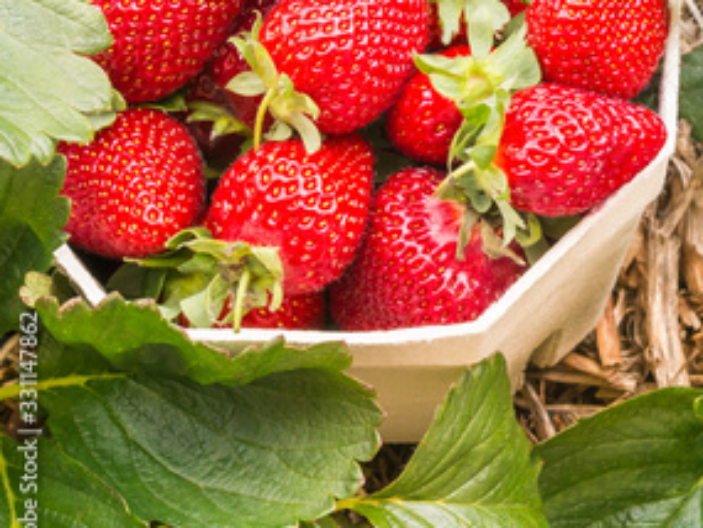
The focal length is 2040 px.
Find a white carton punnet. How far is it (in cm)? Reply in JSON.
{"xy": [516, 312], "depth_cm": 51.2}
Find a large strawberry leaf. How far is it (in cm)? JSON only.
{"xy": [205, 425], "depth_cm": 50.8}
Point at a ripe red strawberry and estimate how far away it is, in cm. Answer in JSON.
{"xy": [349, 45], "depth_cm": 49.9}
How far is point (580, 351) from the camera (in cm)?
62.8
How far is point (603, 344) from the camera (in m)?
0.624
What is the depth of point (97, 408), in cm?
50.7
